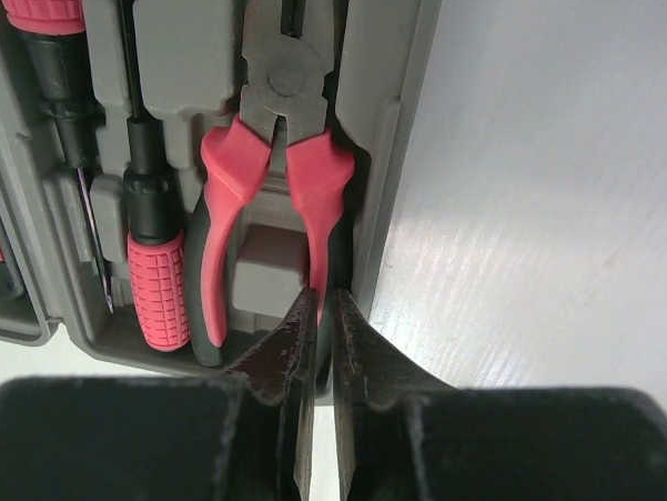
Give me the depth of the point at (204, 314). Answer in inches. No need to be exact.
Looks like 6 in.

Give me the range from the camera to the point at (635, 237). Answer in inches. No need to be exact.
6 in from the camera.

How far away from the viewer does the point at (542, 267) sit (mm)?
The depth is 157 mm.

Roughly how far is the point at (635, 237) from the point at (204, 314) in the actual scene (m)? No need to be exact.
~0.15 m

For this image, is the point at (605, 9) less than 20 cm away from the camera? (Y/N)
Y

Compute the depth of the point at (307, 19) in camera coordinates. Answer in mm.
About 105 mm.

